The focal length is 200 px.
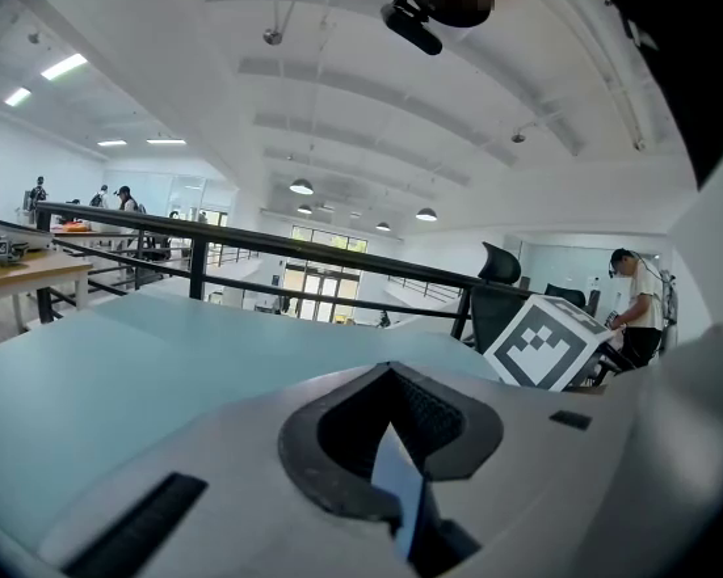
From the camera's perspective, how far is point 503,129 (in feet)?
8.20

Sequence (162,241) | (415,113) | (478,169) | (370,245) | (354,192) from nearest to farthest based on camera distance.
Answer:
(162,241), (415,113), (478,169), (354,192), (370,245)

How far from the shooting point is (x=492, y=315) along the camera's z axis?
32.06 inches

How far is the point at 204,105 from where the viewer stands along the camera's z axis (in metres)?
1.72

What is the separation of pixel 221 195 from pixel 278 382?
237.49 inches

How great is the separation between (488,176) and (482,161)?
700mm

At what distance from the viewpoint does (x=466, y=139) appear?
2989 millimetres

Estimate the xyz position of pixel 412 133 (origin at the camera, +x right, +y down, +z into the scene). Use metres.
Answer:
(1.152, -3.215, 3.309)

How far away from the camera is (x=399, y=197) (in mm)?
6230

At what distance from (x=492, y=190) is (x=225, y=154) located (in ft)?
20.91

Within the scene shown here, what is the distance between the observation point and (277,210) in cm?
625.2

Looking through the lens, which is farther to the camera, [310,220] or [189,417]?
[310,220]

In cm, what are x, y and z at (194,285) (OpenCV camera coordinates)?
(-74.0, 0.3, 70.5)

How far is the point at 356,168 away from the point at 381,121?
2075mm

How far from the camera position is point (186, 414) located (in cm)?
18.7

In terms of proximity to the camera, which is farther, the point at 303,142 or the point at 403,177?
the point at 403,177

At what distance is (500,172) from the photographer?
3777mm
